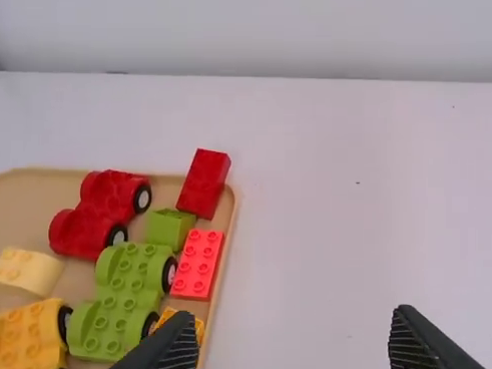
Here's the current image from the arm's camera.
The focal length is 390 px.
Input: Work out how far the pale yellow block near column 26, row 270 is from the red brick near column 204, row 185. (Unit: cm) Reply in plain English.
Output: As the crow flies, the pale yellow block to the red brick is 16 cm.
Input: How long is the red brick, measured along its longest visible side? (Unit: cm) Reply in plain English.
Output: Based on the photo, the length of the red brick is estimated at 6 cm.
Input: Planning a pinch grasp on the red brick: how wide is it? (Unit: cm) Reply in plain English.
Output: The physical width of the red brick comes out to 4 cm.
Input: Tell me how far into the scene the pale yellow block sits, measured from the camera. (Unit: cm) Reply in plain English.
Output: In camera coordinates, the pale yellow block has a depth of 32 cm.
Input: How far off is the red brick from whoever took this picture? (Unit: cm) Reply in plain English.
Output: The red brick is at a depth of 36 cm.
